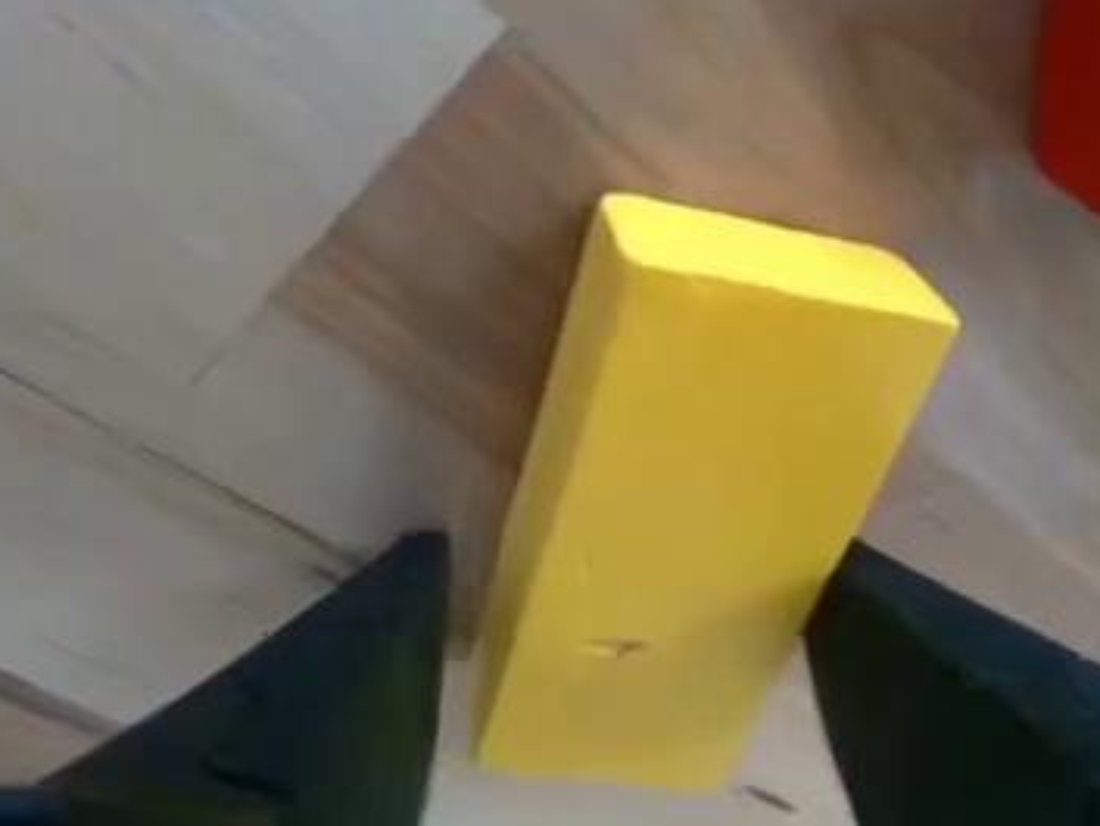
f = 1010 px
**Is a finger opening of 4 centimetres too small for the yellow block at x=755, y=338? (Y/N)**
N

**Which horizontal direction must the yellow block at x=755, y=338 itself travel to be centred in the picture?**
left

